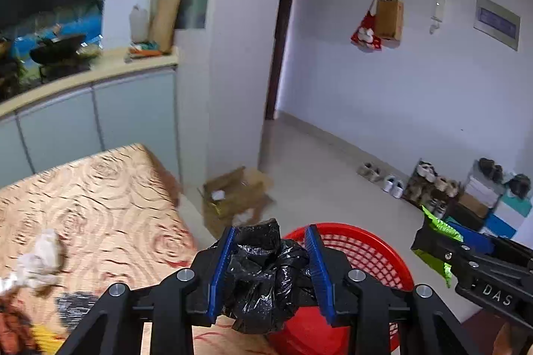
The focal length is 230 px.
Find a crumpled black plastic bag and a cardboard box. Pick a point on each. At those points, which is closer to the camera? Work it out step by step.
Crumpled black plastic bag: at (265, 279), depth ≈ 9.3 cm
Cardboard box: at (235, 195), depth ≈ 103.0 cm
Compare the depths: 9.3 < 103.0
Closer to the camera: crumpled black plastic bag
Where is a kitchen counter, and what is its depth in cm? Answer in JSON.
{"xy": [81, 76], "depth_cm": 59.8}
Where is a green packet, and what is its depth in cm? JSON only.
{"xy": [439, 226], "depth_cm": 14.0}
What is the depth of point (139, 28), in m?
0.986
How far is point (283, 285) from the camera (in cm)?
9.1
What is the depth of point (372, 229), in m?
1.253
